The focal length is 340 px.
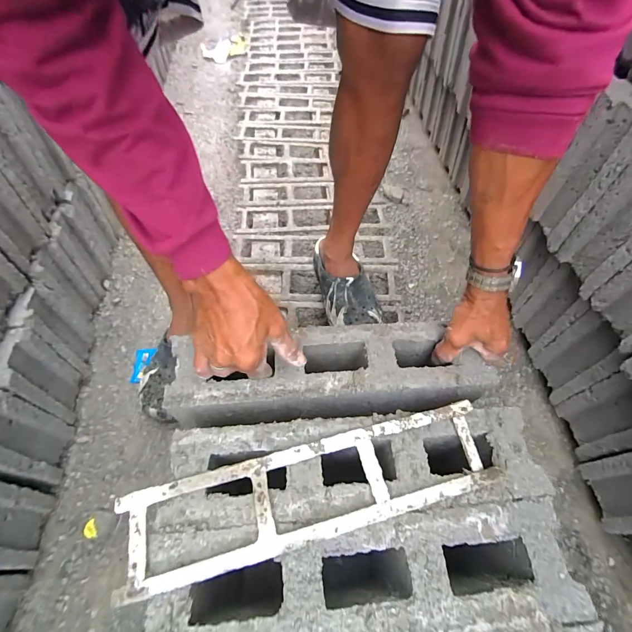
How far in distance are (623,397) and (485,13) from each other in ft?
1.698

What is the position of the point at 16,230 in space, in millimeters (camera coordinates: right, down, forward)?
(-473, -135, 542)

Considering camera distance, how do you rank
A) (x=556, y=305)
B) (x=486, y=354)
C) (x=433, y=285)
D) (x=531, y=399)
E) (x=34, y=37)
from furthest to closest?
(x=433, y=285)
(x=531, y=399)
(x=556, y=305)
(x=486, y=354)
(x=34, y=37)

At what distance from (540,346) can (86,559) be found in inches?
33.41

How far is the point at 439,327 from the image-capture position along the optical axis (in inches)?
18.24

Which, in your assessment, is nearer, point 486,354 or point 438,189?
point 486,354

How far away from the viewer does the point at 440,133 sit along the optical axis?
1.068m

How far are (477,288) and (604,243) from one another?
0.777 ft

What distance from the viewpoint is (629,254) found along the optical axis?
432 mm

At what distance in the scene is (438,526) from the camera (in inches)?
13.24

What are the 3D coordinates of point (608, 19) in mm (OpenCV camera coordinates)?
(183, -185, 215)

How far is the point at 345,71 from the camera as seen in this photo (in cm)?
39.3

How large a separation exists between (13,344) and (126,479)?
27.9 centimetres

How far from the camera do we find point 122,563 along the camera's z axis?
0.525 m

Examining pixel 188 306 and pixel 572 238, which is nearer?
pixel 572 238

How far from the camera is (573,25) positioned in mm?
213

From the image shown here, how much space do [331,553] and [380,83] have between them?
479 millimetres

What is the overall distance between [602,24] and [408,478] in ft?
1.277

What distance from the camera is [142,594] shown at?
11.39 inches

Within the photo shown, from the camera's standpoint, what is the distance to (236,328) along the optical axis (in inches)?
12.82

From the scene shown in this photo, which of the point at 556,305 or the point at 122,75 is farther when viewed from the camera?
the point at 556,305

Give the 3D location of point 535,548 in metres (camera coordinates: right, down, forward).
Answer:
(0.211, 0.224, 0.330)

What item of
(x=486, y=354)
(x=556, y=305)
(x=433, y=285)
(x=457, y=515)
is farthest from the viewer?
(x=433, y=285)
